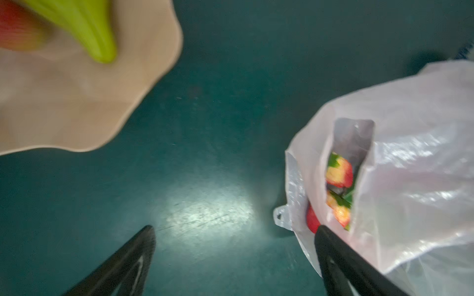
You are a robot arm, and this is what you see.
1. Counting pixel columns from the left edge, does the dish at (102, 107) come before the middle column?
Yes.
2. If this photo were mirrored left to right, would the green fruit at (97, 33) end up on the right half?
Yes.
